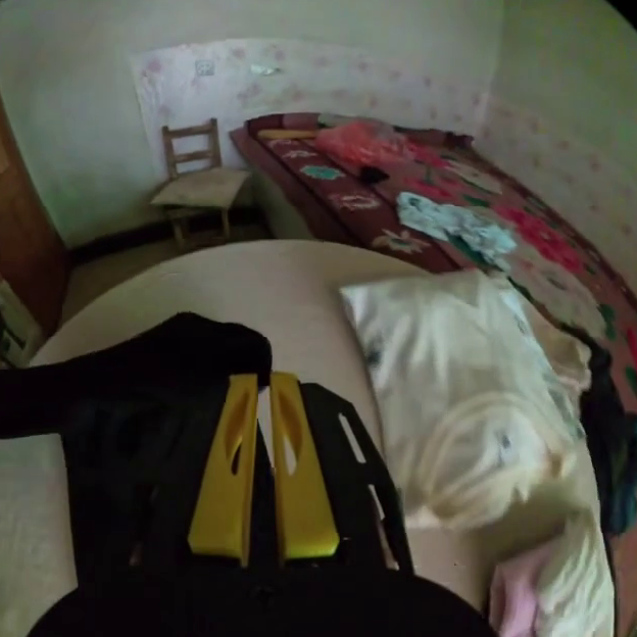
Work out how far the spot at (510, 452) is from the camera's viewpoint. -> Roughly 32.3 cm.
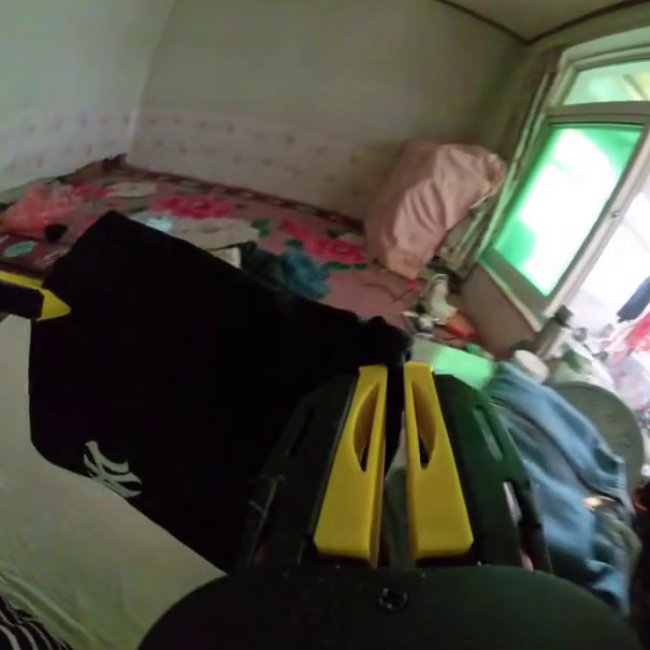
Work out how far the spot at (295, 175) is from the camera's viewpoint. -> Roughly 277.5 cm.
